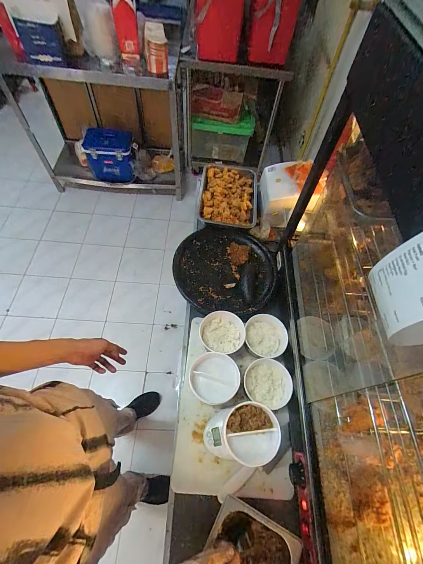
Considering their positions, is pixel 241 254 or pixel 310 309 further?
pixel 241 254

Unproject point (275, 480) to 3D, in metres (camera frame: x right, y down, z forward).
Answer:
(0.156, 0.486, 0.577)

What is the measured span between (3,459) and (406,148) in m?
0.894

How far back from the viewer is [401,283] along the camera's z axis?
0.238 meters

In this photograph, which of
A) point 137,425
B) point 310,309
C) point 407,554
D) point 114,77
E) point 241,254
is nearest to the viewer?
point 407,554

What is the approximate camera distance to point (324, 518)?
46.6 cm

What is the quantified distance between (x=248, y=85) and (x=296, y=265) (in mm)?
1415

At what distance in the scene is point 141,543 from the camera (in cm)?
100.4

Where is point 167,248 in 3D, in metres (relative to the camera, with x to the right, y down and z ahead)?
(-0.332, -0.246, 1.963)

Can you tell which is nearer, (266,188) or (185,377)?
(185,377)

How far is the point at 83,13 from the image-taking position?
147.5 centimetres

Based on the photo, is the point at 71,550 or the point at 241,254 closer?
the point at 71,550

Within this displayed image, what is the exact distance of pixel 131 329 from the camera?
1.596 metres

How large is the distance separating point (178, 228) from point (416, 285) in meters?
1.948

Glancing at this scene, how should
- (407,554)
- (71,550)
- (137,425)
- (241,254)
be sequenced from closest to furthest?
(71,550)
(407,554)
(241,254)
(137,425)

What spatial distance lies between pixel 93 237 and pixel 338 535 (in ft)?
6.941

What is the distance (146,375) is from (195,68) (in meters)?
1.936

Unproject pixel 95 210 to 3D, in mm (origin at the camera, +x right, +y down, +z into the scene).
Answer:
(-940, -565, 2135)

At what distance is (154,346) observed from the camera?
1.535 meters

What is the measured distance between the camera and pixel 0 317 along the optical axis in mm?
1605

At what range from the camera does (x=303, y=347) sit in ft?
2.332

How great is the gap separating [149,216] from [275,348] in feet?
5.598

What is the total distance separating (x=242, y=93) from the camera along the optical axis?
1.732m
